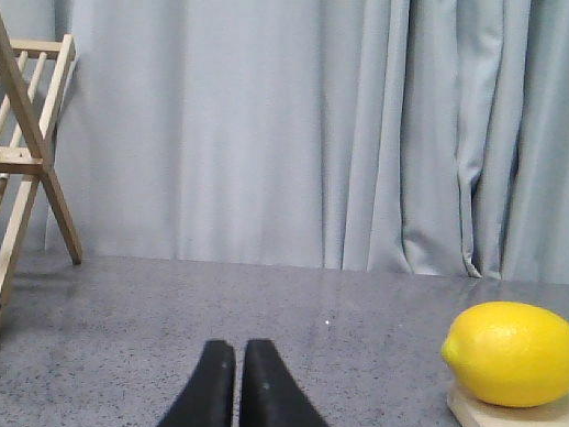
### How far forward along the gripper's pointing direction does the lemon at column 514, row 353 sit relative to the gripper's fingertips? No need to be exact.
About 7 inches.

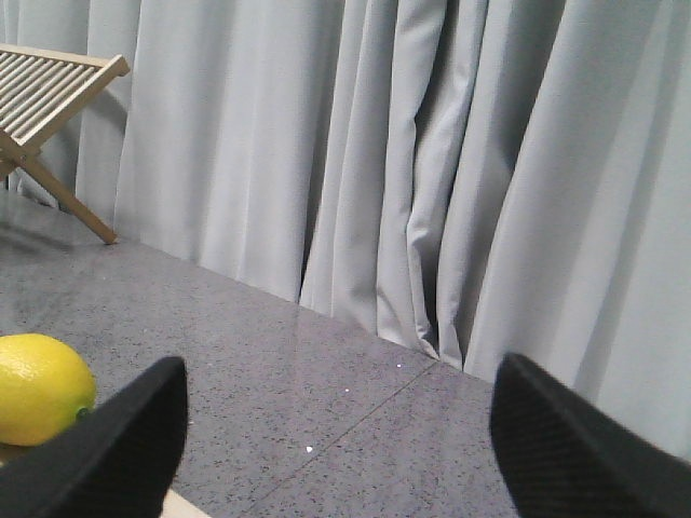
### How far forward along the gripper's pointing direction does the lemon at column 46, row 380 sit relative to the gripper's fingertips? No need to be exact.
About 6 inches.

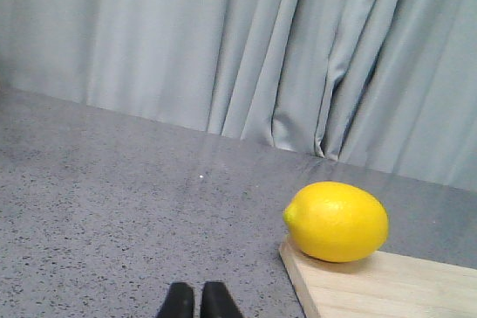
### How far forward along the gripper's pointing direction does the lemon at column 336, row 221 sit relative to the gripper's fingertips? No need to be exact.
About 8 inches.

